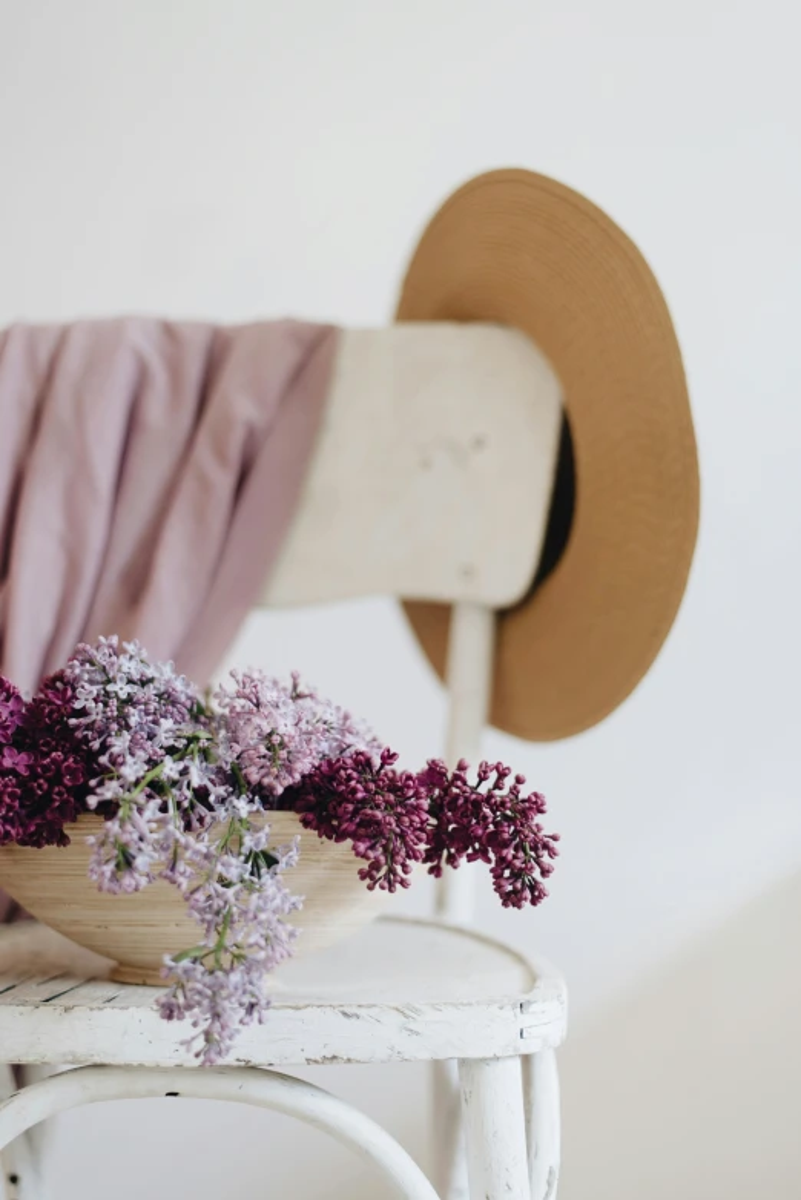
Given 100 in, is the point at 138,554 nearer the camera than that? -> Yes
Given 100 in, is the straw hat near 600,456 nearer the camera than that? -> Yes
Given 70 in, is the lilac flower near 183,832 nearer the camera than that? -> Yes
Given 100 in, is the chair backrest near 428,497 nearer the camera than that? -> Yes
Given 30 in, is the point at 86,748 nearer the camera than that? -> No
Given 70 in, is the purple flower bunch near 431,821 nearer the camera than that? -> Yes
